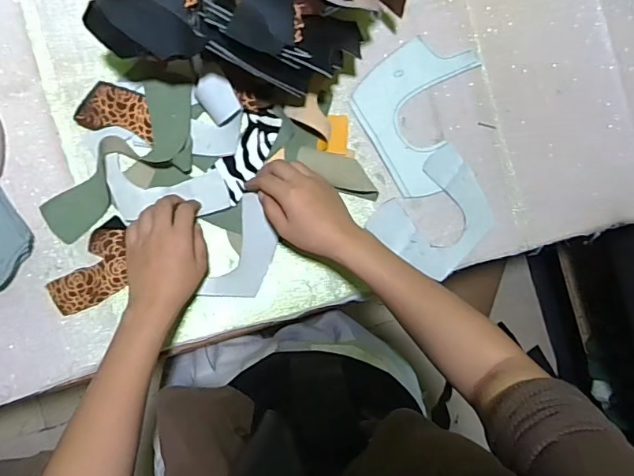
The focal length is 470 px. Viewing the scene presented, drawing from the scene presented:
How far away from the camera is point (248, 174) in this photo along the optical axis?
556 millimetres

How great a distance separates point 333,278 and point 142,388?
0.251 m

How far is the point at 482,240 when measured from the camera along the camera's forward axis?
613mm

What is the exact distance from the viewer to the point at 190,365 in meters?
0.595

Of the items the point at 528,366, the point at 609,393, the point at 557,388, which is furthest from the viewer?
the point at 609,393

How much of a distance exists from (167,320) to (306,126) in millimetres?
268

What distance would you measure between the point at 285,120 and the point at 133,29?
191 millimetres

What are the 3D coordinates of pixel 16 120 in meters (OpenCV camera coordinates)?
(-0.334, -0.131, 0.529)

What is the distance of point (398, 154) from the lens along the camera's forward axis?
1.965 feet

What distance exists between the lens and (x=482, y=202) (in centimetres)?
61.3

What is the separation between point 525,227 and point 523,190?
0.049 meters

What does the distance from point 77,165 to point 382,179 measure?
35.9 cm

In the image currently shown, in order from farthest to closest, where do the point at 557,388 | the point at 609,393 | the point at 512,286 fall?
the point at 512,286, the point at 609,393, the point at 557,388

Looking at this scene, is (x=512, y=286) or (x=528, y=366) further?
(x=512, y=286)

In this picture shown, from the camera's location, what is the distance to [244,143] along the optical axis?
1.843 feet

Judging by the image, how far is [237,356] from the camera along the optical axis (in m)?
0.568

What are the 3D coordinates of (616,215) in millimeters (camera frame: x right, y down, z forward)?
(407, -31, 646)

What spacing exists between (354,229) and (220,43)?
0.221m

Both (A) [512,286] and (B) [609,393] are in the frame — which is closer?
(B) [609,393]

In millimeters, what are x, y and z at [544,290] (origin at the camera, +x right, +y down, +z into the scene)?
(644, 148, 1344)

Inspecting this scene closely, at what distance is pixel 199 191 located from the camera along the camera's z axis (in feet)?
1.808

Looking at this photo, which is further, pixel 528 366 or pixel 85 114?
pixel 85 114

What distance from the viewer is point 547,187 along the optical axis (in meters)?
0.628
